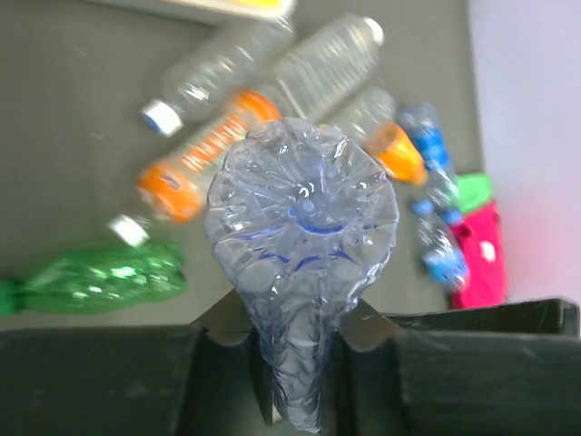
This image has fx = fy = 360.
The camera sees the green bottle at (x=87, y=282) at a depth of 312 millimetres.
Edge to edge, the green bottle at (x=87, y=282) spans 59 millimetres.
